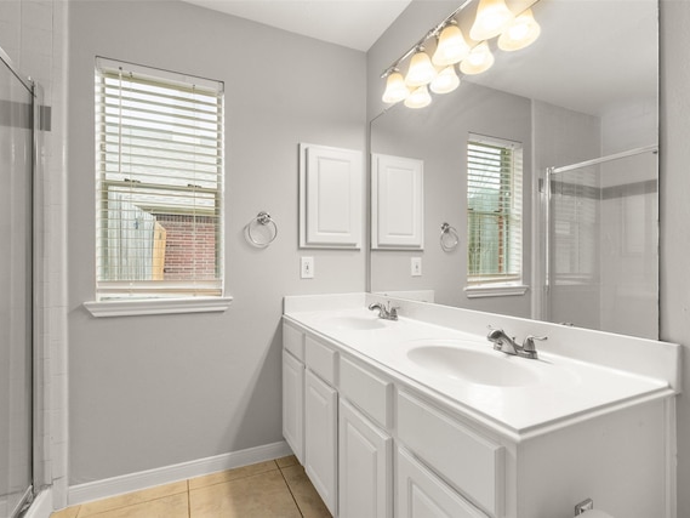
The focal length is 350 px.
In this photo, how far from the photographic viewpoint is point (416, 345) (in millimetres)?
1333

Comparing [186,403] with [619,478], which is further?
[186,403]

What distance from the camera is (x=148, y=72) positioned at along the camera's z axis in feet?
5.70

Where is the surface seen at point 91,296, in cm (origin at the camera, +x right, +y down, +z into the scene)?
(-119, 18, 163)

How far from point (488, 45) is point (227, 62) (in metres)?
1.32

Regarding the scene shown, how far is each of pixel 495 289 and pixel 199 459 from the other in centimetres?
171

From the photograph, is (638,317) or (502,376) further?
(502,376)

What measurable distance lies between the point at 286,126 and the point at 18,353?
1643 mm

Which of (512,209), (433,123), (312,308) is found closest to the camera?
(512,209)

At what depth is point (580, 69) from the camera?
1.13 m

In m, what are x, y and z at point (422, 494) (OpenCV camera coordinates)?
(0.20, 0.61, 0.91)

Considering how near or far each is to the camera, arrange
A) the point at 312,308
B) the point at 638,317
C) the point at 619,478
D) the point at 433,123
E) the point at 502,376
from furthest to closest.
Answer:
1. the point at 312,308
2. the point at 433,123
3. the point at 502,376
4. the point at 638,317
5. the point at 619,478

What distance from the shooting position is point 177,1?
1.79 m

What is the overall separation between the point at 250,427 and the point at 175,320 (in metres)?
0.73

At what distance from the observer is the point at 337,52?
2.18 meters

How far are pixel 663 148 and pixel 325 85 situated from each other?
5.67ft

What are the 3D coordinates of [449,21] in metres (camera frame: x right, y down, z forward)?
(0.44, -1.01, 1.51)

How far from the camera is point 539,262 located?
4.14 feet

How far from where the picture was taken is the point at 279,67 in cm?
203

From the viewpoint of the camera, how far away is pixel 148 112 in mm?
1750

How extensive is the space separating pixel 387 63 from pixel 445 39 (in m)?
0.61

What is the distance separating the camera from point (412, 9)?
1.83m

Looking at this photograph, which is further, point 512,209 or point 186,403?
point 186,403
